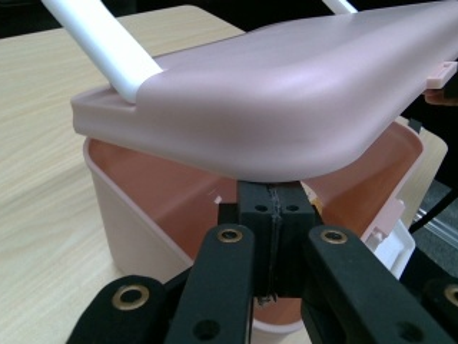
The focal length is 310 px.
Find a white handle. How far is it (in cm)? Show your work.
Pixel: (116, 53)
Edge pixels: (86, 53), (120, 24)
Span in the image = sqrt((120 - 86)^2 + (53 - 24)^2) = 45 px
Actual span: about 1.8 cm
Distance = focal length * actual span / span in the image = 310 * 1.8 / 45 = 12.4 cm
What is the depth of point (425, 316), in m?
0.050
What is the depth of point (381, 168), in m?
0.283
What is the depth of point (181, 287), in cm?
6.9
